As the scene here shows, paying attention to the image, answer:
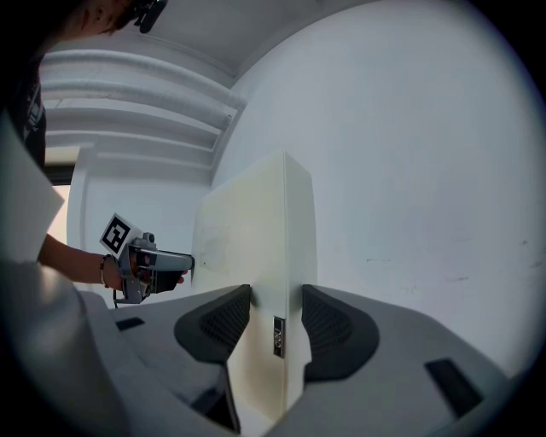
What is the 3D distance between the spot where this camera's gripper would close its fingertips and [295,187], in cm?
8.5

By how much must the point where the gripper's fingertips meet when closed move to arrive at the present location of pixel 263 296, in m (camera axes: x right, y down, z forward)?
(-0.003, 0.013, -0.006)

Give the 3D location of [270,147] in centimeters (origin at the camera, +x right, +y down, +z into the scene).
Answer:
(-1.7, -33.5, 55.7)

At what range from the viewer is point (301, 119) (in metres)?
0.44

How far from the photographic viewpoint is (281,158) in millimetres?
109

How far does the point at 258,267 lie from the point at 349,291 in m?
0.39

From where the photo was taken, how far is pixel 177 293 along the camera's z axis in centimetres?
71.1

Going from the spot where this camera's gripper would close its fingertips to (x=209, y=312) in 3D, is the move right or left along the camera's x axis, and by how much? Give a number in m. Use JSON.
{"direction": "left", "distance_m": 0.029}

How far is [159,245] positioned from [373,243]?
1122mm

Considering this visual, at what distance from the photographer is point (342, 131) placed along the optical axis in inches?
13.61

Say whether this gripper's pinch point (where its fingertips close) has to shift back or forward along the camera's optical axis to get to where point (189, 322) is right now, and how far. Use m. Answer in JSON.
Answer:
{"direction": "back", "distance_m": 0.061}

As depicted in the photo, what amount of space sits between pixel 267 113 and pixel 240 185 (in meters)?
0.69

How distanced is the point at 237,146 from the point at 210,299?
876 millimetres

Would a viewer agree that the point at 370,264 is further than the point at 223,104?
No

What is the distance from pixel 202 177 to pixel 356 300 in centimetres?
119.6

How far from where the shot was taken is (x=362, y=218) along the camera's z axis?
1.067ft

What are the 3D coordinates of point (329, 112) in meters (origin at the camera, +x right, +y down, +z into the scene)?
(0.198, -0.384, 0.365)

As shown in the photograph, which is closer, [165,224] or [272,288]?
[272,288]

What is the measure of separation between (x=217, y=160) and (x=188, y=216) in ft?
1.62

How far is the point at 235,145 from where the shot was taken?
0.77 metres

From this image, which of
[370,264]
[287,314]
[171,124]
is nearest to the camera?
[287,314]

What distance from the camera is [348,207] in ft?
1.15

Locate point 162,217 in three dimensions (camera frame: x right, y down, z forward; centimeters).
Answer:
(-77.6, -1.2, 73.0)

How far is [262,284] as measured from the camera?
4.03 inches

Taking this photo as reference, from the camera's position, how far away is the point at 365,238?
318 millimetres

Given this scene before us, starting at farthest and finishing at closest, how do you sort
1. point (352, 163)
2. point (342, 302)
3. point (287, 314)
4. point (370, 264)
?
1. point (352, 163)
2. point (370, 264)
3. point (287, 314)
4. point (342, 302)
